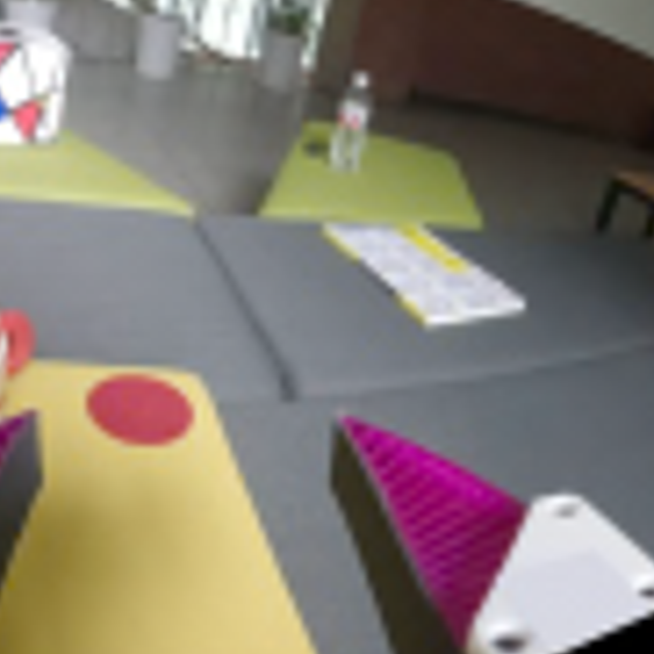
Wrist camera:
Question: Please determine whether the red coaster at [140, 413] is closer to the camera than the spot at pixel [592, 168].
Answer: yes

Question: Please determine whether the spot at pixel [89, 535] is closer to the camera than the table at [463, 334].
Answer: yes

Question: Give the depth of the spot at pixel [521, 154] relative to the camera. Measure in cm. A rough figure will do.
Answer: Close to 456 centimetres.

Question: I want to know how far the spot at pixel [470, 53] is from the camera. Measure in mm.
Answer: 5129 millimetres or so.

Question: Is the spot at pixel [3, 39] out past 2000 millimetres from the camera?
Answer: no

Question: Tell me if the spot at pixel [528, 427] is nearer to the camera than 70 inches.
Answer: yes

